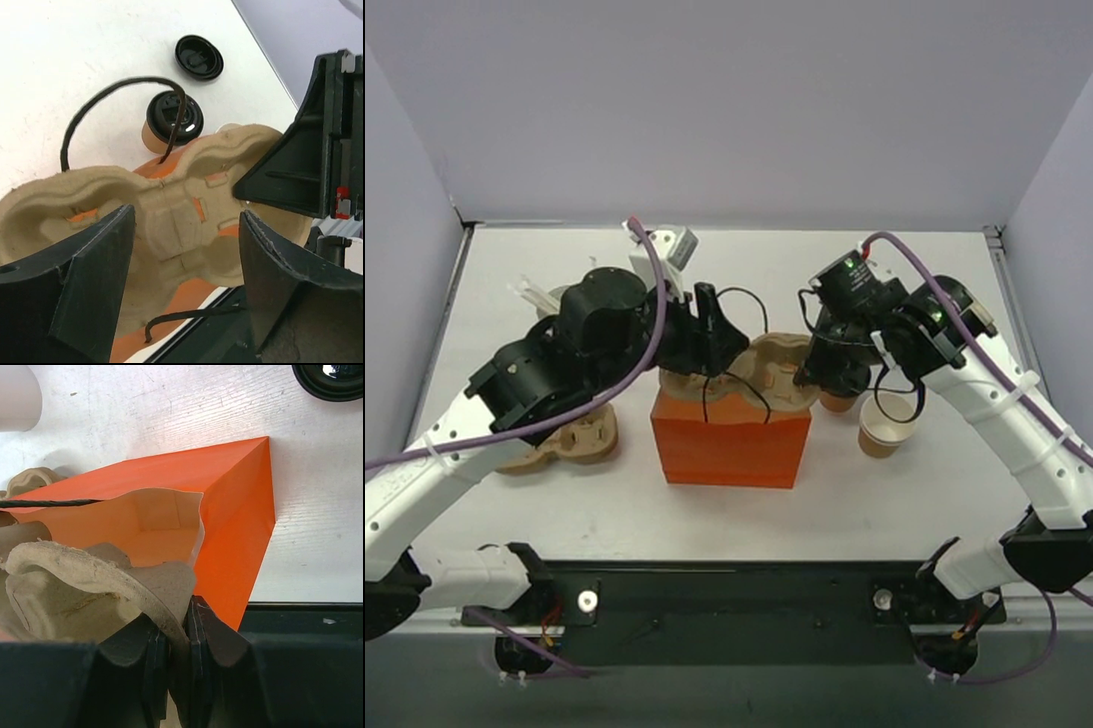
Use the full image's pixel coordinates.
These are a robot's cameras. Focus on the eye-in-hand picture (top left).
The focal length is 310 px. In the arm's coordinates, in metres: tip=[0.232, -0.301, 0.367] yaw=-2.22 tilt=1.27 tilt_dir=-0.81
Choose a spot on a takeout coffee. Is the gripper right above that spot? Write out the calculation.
Takeout coffee: pixel (171, 119)
Where the gripper would land: (150, 231)
Offset right in the picture: about 0.078 m
Offset up in the picture: about 0.196 m
Picture right, in the arm's axes = (cos(yaw), sin(yaw)) = (cos(-2.22), sin(-2.22)) = (-0.605, -0.797)
Picture up, in the arm's axes = (-sin(yaw), cos(yaw)) = (0.797, -0.605)
Move = offset right * picture right + offset up * picture up = 0.078 * (-0.605, -0.797) + 0.196 * (0.797, -0.605) = (0.109, -0.181) m
New position = tip + move = (0.232, -0.301) + (0.109, -0.181) = (0.341, -0.482) m
Distance to move = sqrt(0.109^2 + (-0.181)^2) = 0.211 m
Lined up (within 0.02 m)? 0.211 >= 0.02, so no
